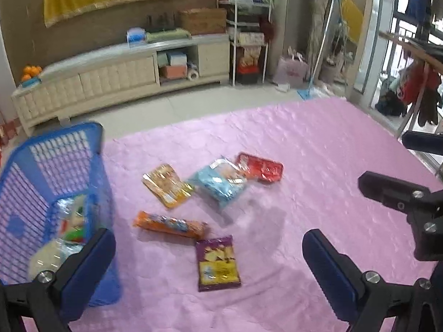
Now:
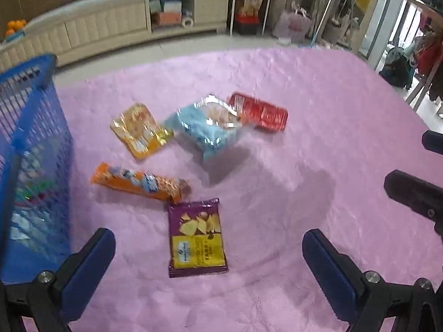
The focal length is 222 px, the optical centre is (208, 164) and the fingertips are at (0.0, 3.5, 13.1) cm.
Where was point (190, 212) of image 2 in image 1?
[211, 245]
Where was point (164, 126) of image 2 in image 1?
[187, 183]
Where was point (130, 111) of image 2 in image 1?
[158, 170]
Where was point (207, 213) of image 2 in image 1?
[224, 245]
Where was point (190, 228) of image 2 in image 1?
[212, 256]
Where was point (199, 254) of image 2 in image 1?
[220, 274]
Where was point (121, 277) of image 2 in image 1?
[160, 293]
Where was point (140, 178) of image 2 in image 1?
[174, 222]
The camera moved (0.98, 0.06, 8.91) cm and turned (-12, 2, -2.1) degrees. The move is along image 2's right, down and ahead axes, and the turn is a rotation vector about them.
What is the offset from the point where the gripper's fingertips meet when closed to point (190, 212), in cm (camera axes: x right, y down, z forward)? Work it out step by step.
Match in image 1: (211, 245)
Lens distortion: too large to triangulate
Depth by eye: about 22.0 cm
Right of the camera = (x - centre x) * depth / focal length = (190 - 208) * 22.0 / 222 = -1.8 cm
Down from the camera = (y - centre y) * depth / focal length = (212 - 164) * 22.0 / 222 = 4.8 cm
From the fingertips = (right, down, depth) - fingertips = (-1.8, 4.8, 22.0) - (0.0, 3.5, 13.1) = (-1.8, 1.3, 8.9) cm
Between the fingers? no
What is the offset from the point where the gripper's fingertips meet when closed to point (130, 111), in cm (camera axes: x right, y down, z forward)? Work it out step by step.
Match in image 1: (158, 170)
Lens distortion: too large to triangulate
Depth by eye: about 30.7 cm
Right of the camera: about -11.5 cm
Down from the camera: about -7.8 cm
From the fingertips = (right, down, depth) - fingertips = (-11.5, -7.8, 30.7) - (0.0, 3.5, 13.1) = (-11.5, -11.3, 17.6) cm
Between the fingers? no
